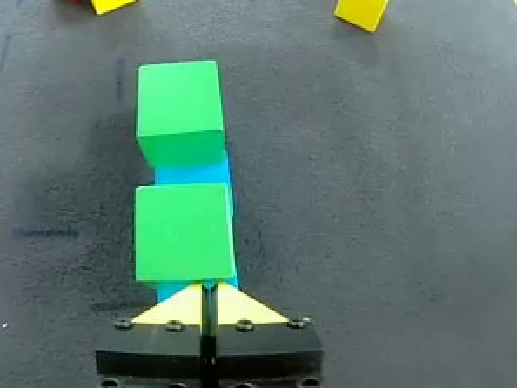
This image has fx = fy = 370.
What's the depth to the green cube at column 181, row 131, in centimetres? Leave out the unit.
12.6
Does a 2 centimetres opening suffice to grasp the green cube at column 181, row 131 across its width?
No
